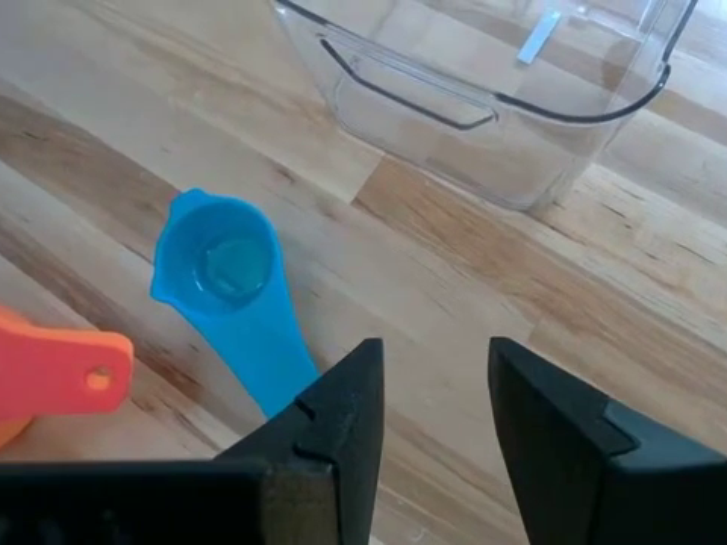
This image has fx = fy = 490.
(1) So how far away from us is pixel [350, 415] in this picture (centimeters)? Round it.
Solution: 7 centimeters.
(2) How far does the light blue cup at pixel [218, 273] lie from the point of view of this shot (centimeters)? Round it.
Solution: 26 centimeters.
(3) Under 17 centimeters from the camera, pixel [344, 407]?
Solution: Yes.
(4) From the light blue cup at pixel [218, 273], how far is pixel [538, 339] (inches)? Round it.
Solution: 7 inches.
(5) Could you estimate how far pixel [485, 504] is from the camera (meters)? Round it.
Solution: 0.22 meters.
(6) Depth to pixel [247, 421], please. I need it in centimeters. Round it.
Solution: 25 centimeters.
